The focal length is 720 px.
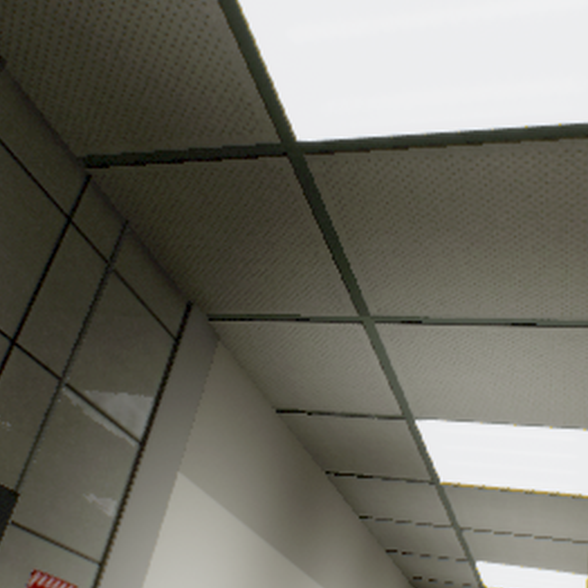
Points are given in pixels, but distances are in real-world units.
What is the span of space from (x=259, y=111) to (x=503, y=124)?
0.71 metres

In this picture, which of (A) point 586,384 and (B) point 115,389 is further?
(A) point 586,384

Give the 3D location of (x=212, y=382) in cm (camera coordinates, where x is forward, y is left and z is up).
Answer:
(346, 39, -44)

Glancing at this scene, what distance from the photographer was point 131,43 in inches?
83.0

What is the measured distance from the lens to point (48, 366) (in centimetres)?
244

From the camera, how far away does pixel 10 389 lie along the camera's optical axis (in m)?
2.28

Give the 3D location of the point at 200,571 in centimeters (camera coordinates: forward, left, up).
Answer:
(334, 44, -133)

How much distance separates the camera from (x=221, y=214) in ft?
8.77

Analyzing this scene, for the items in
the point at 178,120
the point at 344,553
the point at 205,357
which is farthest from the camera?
the point at 344,553

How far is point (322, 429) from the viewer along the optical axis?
423cm

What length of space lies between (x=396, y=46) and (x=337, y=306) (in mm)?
1323

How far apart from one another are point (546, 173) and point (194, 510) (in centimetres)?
216

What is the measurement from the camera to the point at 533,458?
392cm

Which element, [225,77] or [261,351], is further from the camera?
[261,351]

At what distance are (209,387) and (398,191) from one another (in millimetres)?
1528

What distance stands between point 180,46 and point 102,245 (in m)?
0.91

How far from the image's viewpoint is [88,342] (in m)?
2.63

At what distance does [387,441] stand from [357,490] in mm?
1072

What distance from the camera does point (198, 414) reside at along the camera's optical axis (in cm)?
334

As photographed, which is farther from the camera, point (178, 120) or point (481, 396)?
point (481, 396)

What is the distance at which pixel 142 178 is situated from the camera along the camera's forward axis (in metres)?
2.61

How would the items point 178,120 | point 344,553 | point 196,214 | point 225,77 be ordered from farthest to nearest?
point 344,553 → point 196,214 → point 178,120 → point 225,77

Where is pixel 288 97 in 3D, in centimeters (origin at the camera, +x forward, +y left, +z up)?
(213, 1, 55)
